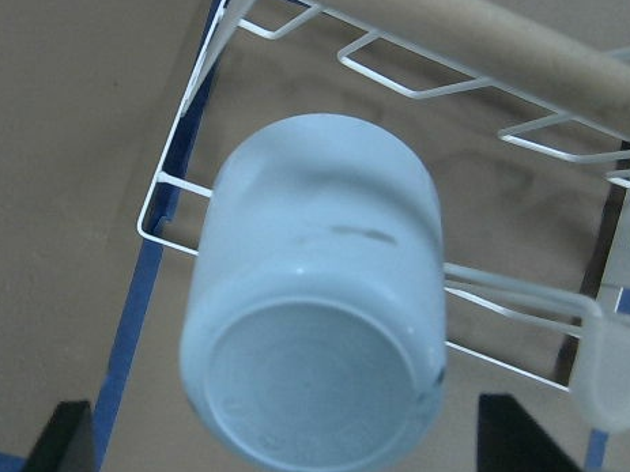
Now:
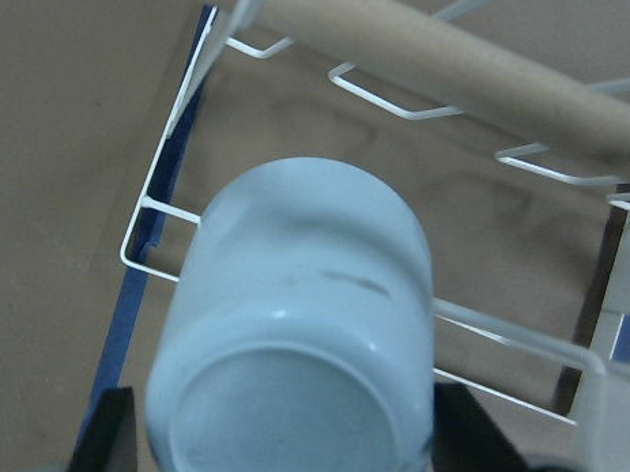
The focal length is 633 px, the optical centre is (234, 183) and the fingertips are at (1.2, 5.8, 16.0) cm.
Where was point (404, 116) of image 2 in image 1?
[410, 95]
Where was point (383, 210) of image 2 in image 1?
[397, 162]
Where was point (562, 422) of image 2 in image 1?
[561, 391]
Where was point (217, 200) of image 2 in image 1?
[234, 158]
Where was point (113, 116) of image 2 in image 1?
[129, 96]
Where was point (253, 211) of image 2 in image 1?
[272, 166]
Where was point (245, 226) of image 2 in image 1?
[265, 182]
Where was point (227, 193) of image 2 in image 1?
[245, 149]
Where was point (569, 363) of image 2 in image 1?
[569, 329]
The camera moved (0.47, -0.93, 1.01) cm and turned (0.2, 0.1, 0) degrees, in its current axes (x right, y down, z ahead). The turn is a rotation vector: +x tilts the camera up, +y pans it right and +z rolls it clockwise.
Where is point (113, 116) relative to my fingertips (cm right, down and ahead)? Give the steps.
Match in image 1: (129, 96)
Lens distortion: small
With the camera's turn undone = (129, 96) rotated by (-0.2, -0.1, 0) degrees = (128, 98)
Disparity in y = 98 - 116 = -18 px
Pixels from centre = 98 - 183 = -85 px
Depth = (focal length * move down - pixels from centre * move ahead) / disparity = (633 * (-0.93) - (-85) * 1.01) / (-18) = (-588.69 - (-85.85)) / (-18) = -502.84 / (-18) = 27.9 cm
Right of the camera = (x - centre x) * depth / focal length = (113 - 234) * 27.9 / 633 = -5.3 cm
Down from the camera = (y - centre y) * depth / focal length = (116 - 183) * 27.9 / 633 = -3.0 cm
Offset = (right, down, depth) - fingertips = (-5.3, -3.0, 27.9) - (1.2, 5.8, 16.0) = (-6.5, -8.8, 11.9) cm
Would the fingertips close on that exact spot? no
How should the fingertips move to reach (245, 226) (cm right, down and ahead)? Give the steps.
Match in image 1: (265, 182)
Lens distortion: small
With the camera's turn undone = (265, 182) rotated by (-0.2, -0.1, 0) degrees = (264, 184)
Disparity in y = 184 - 226 = -42 px
Pixels from centre = 184 - 183 = 1 px
Depth = (focal length * move down - pixels from centre * move ahead) / disparity = (633 * (-0.93) - 1 * 1.01) / (-42) = (-588.69 - 1.01) / (-42) = -589.7 / (-42) = 14.0 cm
Right of the camera = (x - centre x) * depth / focal length = (245 - 234) * 14.0 / 633 = 0.2 cm
Down from the camera = (y - centre y) * depth / focal length = (226 - 183) * 14.0 / 633 = 1.0 cm
Offset = (right, down, depth) - fingertips = (0.2, 1.0, 14.0) - (1.2, 5.8, 16.0) = (-1.0, -4.8, -2.0) cm
Would the fingertips close on that exact spot? no
